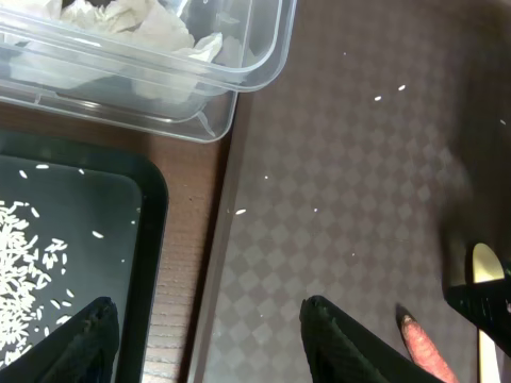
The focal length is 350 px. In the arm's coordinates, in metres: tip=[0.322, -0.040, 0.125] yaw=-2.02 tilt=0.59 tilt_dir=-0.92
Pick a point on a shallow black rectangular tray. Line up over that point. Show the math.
Shallow black rectangular tray: pixel (109, 200)
Where the gripper would land: (147, 258)
Offset right in the image ≈ -0.024 m
Offset up in the image ≈ 0.035 m
Image right, in the arm's axes = (cos(yaw), sin(yaw)) = (cos(-2.02), sin(-2.02)) = (-0.434, -0.901)
Image up, in the arm's axes = (-sin(yaw), cos(yaw)) = (0.901, -0.434)
Move = offset right × image right + offset up × image up = -0.024 × (-0.434, -0.901) + 0.035 × (0.901, -0.434) = (0.042, 0.006) m
Target = tip + move = (0.322, -0.040) + (0.042, 0.006) = (0.364, -0.034) m
Distance to move = √(0.042² + 0.006²) = 0.042 m
Already lined up (within 0.02 m)? 0.042 ≥ 0.02, so no
